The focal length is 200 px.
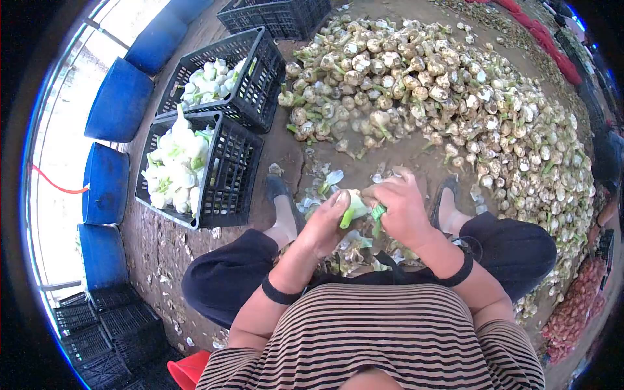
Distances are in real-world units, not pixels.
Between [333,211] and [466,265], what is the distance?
0.23 meters

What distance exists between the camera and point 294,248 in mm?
295

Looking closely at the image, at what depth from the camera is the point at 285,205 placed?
615mm

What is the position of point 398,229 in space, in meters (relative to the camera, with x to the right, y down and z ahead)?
(0.093, 0.040, 0.258)

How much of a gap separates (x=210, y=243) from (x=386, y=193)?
2.199 feet

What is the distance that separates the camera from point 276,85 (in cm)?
59.1

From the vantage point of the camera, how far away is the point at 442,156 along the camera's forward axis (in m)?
0.66

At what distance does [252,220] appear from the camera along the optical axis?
610 millimetres

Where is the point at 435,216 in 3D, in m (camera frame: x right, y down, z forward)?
(0.344, 0.056, 0.590)

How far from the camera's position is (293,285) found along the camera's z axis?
28.7cm

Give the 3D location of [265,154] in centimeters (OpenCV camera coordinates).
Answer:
(-20.8, -14.7, 61.6)

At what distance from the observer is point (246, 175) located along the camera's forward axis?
1.915ft

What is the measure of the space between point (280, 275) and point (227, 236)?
0.44 metres

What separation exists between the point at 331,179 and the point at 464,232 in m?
0.46

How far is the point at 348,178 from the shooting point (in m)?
0.71

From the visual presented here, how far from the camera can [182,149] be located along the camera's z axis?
1.305 ft
